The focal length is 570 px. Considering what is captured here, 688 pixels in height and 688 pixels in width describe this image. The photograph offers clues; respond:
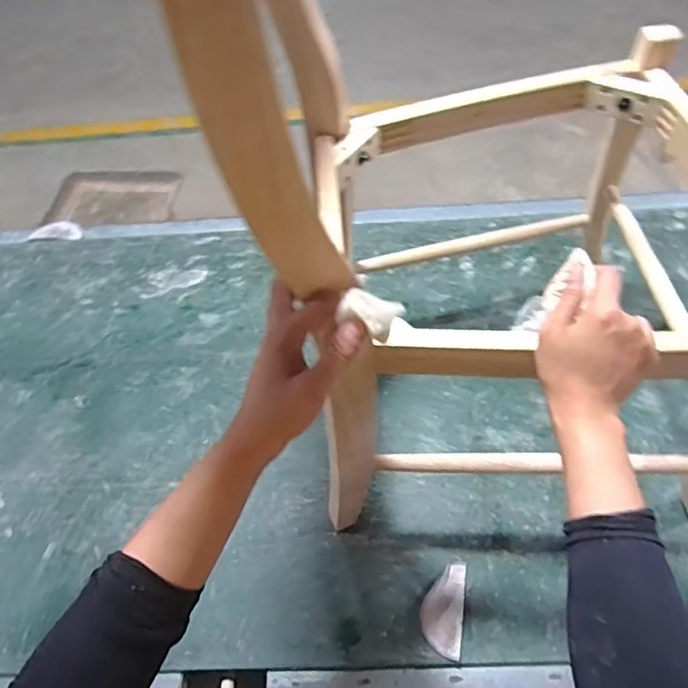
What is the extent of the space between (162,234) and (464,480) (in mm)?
798

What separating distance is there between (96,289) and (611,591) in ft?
3.409

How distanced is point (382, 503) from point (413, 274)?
17.95 inches

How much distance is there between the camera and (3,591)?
80.2 cm

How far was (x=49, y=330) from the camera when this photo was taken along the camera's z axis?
3.505 ft

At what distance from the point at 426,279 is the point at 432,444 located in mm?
338

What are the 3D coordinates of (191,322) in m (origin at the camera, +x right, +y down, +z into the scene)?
(-0.284, -0.041, 1.058)

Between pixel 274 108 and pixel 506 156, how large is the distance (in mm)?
2106

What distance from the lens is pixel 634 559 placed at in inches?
14.33

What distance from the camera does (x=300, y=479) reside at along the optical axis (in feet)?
2.858

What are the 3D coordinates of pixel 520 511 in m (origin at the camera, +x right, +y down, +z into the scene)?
(0.252, 0.240, 0.811)

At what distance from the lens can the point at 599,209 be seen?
89.3cm

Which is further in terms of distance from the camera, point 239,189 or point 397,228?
point 397,228

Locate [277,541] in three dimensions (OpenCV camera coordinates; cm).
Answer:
(-9.5, 28.0, 80.4)

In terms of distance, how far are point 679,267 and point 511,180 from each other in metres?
1.253

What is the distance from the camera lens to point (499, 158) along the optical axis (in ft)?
7.208

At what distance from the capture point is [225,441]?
392 mm

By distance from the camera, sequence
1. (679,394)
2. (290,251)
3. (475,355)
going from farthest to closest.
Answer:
(679,394) → (475,355) → (290,251)

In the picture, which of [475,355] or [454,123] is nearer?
[475,355]

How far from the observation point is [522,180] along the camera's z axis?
7.394ft

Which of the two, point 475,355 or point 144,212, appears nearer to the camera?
point 475,355

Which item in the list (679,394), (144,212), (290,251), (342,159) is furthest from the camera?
(144,212)

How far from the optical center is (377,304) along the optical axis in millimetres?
391
